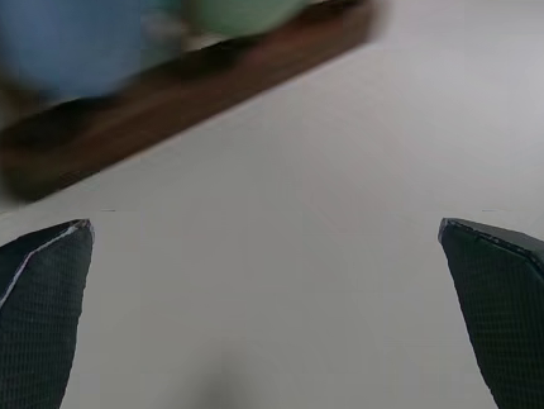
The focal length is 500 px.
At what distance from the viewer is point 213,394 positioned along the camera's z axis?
0.139 meters

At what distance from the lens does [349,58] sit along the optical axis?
27.8 centimetres

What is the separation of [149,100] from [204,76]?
28mm

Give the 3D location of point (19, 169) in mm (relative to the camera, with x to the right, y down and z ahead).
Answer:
(-90, -13, 170)

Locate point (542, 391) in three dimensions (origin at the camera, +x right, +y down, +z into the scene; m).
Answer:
(0.038, 0.027, 0.075)

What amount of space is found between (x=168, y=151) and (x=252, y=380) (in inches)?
4.29

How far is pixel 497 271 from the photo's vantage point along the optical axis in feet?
0.283

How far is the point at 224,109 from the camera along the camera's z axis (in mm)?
229

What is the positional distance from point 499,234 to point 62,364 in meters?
0.078

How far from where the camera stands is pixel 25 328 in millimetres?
68

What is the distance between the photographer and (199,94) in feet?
0.691

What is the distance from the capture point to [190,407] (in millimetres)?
135

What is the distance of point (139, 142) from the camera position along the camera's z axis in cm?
20.0

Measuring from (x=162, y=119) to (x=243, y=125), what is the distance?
0.043 meters

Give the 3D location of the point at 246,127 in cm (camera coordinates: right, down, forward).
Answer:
(-1.2, -3.6, 23.1)

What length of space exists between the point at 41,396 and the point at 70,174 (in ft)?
0.415

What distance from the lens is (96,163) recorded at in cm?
19.0
